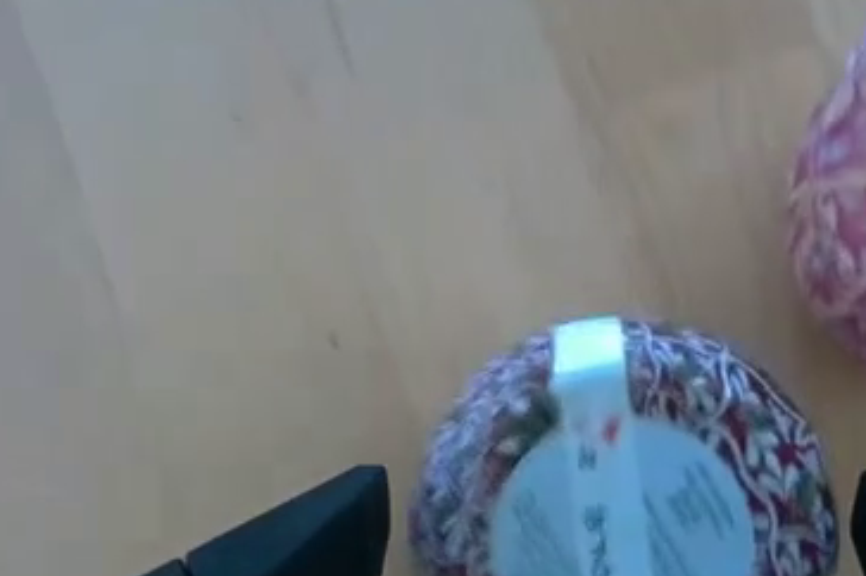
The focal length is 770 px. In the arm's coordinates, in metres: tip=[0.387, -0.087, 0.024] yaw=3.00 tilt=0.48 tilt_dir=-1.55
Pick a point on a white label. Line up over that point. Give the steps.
White label: at (626, 524)
Going straight down, the gripper lands at: (618, 501)
Error right in the image ≈ 0.000 m
Error up in the image ≈ -0.002 m
Image right, in the arm's axes = (cos(yaw), sin(yaw)) = (cos(3.00), sin(3.00)) = (-0.990, 0.141)
Image up, in the arm's axes = (-sin(yaw), cos(yaw)) = (-0.141, -0.990)
Move = error right * image right + error up * image up = 0.000 * (-0.990, 0.141) + (-0.002) * (-0.141, -0.990) = (0.000, 0.002) m
New position = tip + move = (0.387, -0.087) + (0.000, 0.002) = (0.387, -0.085) m
Distance to move = sqrt(0.000^2 + 0.002^2) = 0.002 m
Lined up to begin with (within 0.02 m)? 0.002 < 0.02, so yes
